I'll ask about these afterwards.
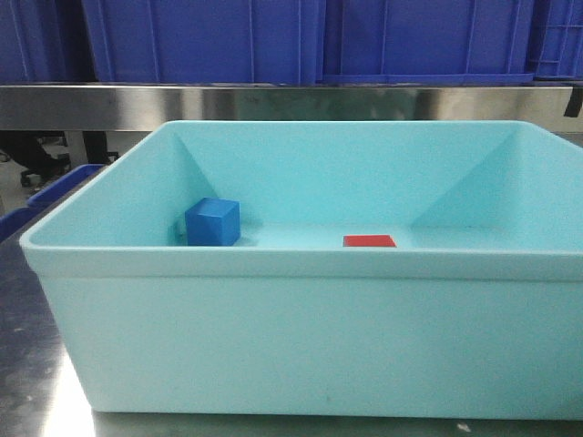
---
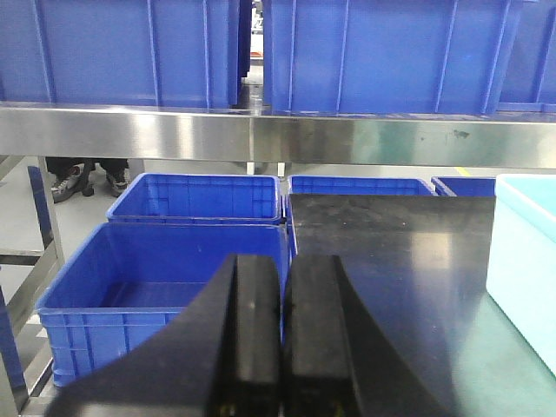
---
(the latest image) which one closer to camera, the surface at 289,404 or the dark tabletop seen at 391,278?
The surface at 289,404
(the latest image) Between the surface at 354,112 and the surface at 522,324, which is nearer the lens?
The surface at 522,324
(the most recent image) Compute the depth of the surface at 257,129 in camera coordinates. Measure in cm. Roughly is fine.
52 cm
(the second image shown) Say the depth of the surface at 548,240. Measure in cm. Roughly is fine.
29 cm
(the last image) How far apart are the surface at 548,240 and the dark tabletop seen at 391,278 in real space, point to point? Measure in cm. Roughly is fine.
15 cm
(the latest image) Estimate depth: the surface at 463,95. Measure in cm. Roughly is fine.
59 cm
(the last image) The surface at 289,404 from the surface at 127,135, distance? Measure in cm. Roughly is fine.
49 cm
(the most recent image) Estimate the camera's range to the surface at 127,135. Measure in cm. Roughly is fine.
52 cm
